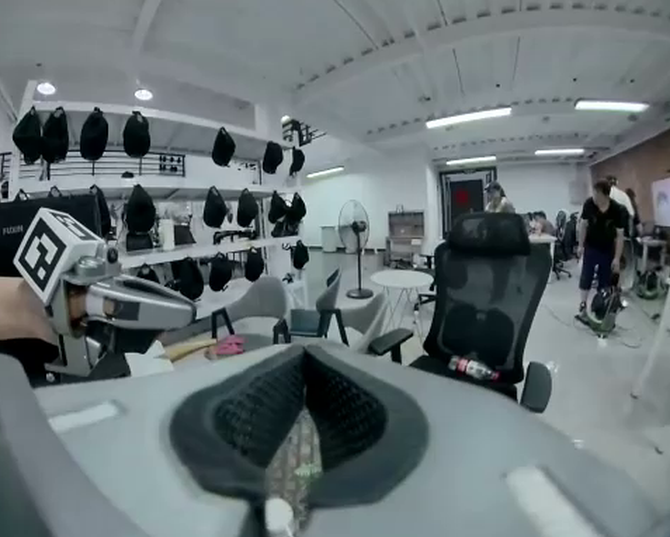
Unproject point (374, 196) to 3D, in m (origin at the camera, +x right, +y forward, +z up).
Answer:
(1.006, 5.024, 1.776)

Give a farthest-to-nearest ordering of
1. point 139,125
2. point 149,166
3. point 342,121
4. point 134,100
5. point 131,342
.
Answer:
point 149,166 > point 342,121 > point 134,100 > point 139,125 > point 131,342

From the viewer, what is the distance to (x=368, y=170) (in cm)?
488.2

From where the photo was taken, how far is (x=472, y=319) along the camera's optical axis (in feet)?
2.895

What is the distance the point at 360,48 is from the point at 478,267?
231.6 centimetres

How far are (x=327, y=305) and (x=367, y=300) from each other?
6.081 ft

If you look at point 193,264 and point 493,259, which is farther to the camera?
point 193,264

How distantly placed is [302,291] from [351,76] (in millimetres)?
2303

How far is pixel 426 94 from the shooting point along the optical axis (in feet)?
7.693

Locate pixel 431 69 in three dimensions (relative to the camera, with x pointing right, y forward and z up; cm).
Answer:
(125.5, 177.9, 230.0)

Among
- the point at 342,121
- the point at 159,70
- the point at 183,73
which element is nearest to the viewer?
the point at 159,70

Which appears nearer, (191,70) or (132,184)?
(132,184)

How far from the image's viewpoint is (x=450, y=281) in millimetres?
959

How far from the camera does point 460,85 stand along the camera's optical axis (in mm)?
2027

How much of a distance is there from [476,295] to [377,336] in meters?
0.476

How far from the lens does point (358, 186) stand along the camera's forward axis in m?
5.112

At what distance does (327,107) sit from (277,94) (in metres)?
0.995

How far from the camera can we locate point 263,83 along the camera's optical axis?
177.8 centimetres

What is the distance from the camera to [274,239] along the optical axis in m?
1.635

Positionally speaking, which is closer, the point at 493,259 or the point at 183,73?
the point at 493,259

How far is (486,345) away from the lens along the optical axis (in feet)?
2.738

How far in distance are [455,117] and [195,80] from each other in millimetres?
3180

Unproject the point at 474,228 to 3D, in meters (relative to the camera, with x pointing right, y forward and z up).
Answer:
(0.623, 0.855, 0.161)
